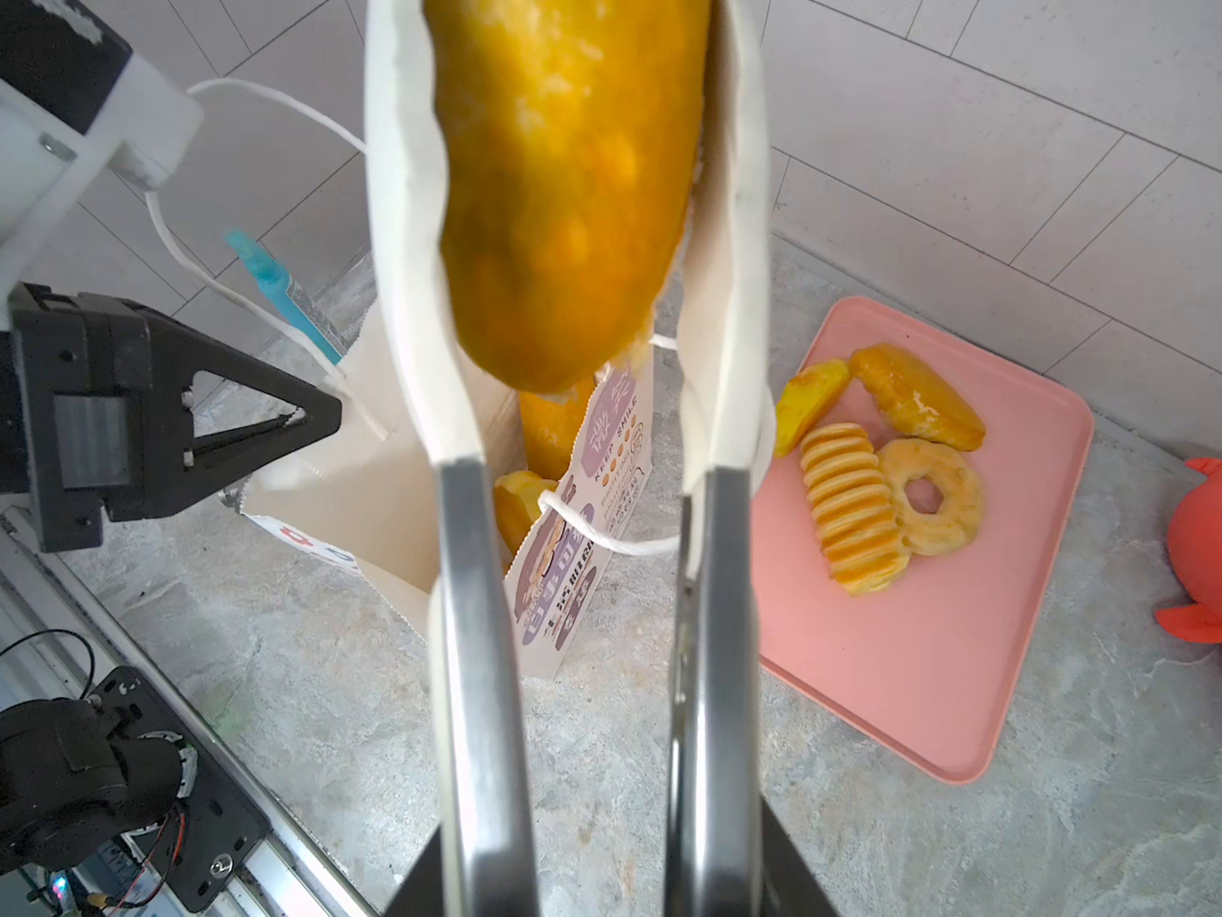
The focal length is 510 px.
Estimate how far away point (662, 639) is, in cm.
45.6
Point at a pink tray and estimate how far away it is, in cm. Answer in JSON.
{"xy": [906, 657], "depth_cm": 44.1}
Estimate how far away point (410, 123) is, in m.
0.065
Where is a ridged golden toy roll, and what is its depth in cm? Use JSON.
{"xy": [855, 513], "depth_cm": 43.2}
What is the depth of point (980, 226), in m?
0.481
